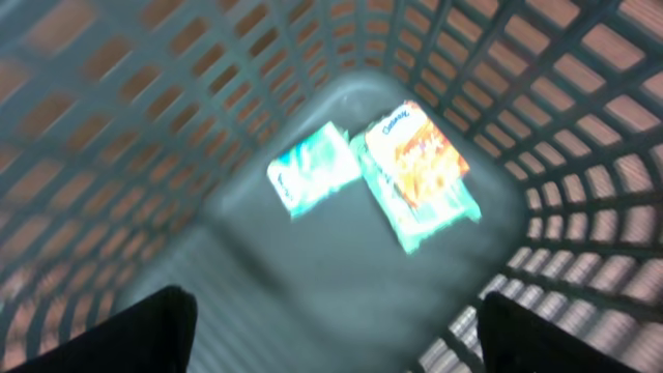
Q: Between the spot at pixel (410, 357) and the spot at pixel (18, 327), what's the distance? Use inches.
A: 11.4
Q: Find the distance between the spot at pixel (411, 213) and the spot at pixel (502, 279). Use inches.
A: 3.5
Q: Work out how far the spot at pixel (492, 122) is from the camera's viewpoint. Use inches.
A: 10.4
Q: Quick one: depth of the spot at pixel (502, 279)? Use inches.
A: 10.5
Q: Can you tell how far the spot at pixel (18, 327) is from the camera? Use inches.
A: 8.9
